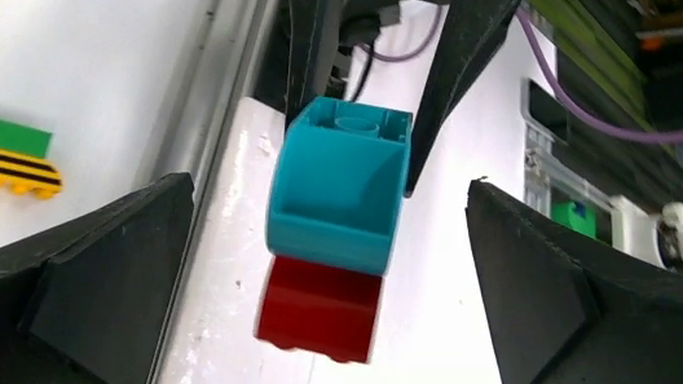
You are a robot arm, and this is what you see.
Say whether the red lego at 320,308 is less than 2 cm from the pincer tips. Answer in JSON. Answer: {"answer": false}
